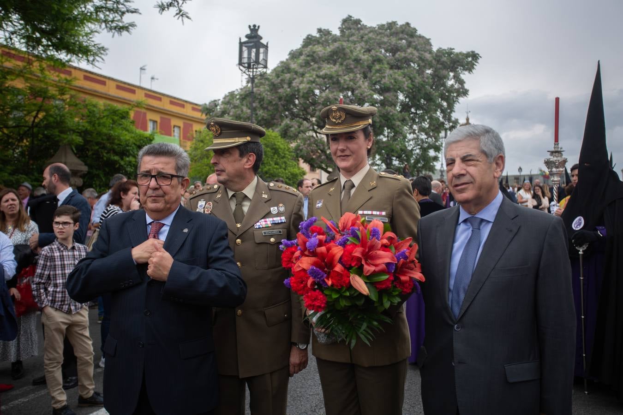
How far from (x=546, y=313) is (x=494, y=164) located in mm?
747

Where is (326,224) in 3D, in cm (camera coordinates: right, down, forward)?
(9, 10, 261)

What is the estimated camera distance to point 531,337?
2.09 m

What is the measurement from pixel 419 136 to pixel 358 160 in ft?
79.5

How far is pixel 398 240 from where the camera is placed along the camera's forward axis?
2.64m

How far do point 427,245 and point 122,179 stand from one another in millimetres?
5659

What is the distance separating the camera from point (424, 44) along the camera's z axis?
27297 mm

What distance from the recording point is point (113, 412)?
89.5 inches

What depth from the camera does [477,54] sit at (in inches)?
1110

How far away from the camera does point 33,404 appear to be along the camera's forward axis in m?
4.46

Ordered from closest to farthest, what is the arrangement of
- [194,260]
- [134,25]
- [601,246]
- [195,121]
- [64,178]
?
1. [194,260]
2. [601,246]
3. [64,178]
4. [134,25]
5. [195,121]

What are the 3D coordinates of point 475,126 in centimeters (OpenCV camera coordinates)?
(82, -41, 228)

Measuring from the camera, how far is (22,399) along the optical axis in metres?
4.60

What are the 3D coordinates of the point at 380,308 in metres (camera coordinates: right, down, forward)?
(0.33, 0.48, 2.16)

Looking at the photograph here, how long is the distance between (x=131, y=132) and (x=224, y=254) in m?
16.0

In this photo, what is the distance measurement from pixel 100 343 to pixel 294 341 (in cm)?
453

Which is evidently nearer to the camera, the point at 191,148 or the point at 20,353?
the point at 20,353

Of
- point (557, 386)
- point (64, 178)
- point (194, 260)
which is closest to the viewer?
point (557, 386)

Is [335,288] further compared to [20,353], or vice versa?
[20,353]

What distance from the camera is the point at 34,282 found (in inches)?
181

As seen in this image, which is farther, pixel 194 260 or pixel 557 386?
pixel 194 260

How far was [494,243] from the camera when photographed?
7.09ft

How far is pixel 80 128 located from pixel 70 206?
9.84 metres
